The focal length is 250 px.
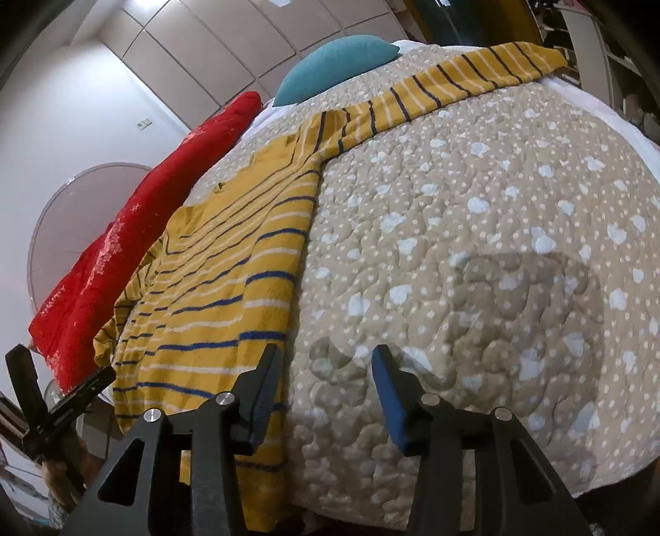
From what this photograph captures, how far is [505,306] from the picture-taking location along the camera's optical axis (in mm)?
96

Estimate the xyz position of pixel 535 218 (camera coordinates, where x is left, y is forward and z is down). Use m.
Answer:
(-0.118, 0.103, -0.037)

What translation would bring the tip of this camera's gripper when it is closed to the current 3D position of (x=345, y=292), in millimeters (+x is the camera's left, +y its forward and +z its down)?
(-11, 26, -31)

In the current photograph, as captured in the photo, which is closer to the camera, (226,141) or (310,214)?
(310,214)

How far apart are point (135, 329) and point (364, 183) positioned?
0.40 metres

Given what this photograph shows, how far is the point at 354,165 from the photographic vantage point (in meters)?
0.23

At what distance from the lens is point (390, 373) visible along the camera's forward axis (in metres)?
0.09

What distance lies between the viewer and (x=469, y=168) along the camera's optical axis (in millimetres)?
147

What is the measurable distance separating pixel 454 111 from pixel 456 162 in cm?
10.3

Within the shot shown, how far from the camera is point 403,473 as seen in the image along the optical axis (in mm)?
91

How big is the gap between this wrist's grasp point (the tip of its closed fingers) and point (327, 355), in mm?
13

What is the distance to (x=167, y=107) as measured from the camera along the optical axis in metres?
1.60

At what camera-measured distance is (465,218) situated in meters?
0.13

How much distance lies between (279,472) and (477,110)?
0.34 meters

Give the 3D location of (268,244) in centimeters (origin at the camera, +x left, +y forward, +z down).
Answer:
(4.5, 19.3, -3.0)

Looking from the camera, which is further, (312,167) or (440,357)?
(312,167)

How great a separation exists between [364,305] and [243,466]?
0.404ft

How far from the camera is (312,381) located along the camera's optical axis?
0.14m

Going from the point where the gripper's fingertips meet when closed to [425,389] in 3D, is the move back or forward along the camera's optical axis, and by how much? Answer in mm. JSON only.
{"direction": "back", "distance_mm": 27}

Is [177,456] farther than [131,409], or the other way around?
[131,409]

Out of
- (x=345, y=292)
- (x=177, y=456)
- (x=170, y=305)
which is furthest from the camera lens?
(x=170, y=305)

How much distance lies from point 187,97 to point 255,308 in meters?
2.50

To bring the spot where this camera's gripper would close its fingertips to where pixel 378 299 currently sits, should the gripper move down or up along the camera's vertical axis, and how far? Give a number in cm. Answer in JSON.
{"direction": "up", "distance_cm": 2.7}

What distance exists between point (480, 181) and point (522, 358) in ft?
0.38

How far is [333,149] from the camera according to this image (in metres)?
0.26

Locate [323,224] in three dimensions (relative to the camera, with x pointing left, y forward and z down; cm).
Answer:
(0.2, 20.4, -4.8)

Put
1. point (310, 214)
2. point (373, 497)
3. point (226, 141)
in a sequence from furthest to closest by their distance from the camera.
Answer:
point (226, 141)
point (310, 214)
point (373, 497)
